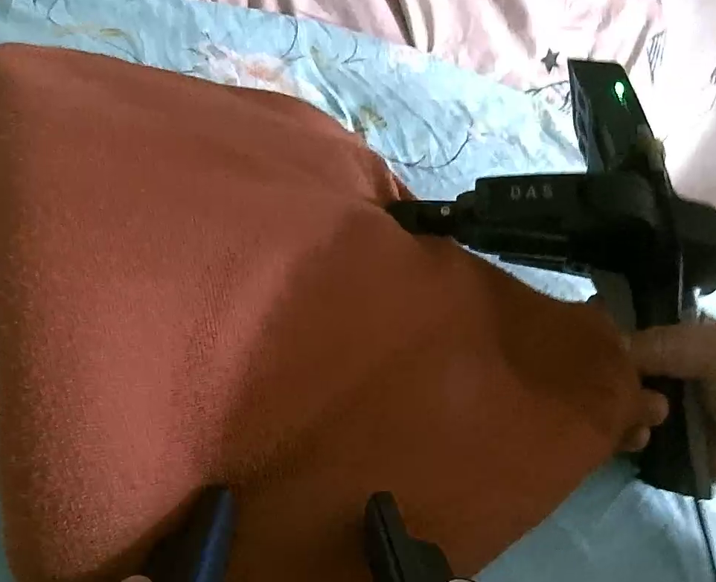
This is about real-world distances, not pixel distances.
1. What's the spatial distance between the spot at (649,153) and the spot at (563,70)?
0.598 m.
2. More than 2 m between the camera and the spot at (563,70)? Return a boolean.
False
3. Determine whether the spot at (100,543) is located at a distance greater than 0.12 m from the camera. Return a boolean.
False
